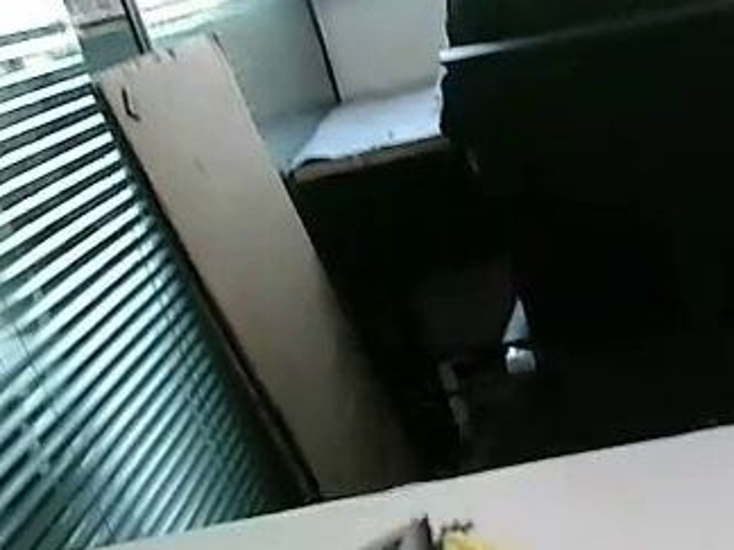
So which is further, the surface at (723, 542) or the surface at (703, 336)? Farther: the surface at (703, 336)
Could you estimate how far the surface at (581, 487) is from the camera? 51.7 cm.
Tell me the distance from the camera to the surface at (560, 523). Somewhere near 49.9 cm.
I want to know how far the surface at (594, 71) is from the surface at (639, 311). Around 19.4 cm, point to point.
